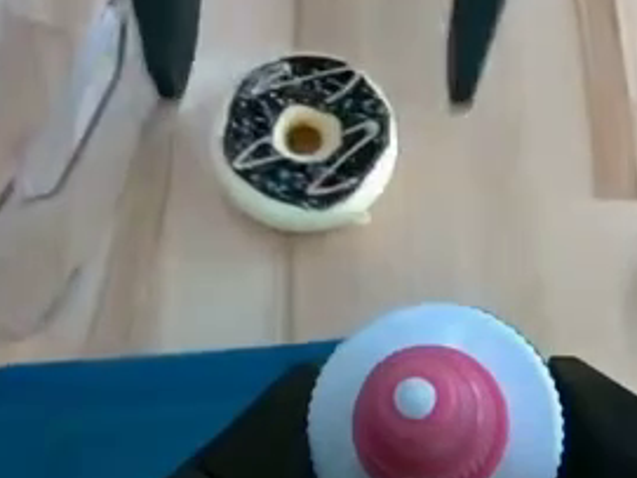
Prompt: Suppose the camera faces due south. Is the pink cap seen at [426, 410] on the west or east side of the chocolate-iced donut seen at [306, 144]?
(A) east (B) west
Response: B

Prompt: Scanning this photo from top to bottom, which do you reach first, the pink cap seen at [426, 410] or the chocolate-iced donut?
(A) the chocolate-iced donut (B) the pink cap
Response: A

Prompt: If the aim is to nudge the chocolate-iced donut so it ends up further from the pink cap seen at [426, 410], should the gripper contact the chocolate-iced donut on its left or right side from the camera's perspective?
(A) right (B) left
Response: A

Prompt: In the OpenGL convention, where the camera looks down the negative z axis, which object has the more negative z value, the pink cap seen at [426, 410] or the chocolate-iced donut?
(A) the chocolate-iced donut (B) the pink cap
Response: A

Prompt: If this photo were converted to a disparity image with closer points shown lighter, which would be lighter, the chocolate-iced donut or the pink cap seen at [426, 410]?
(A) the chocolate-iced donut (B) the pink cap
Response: B

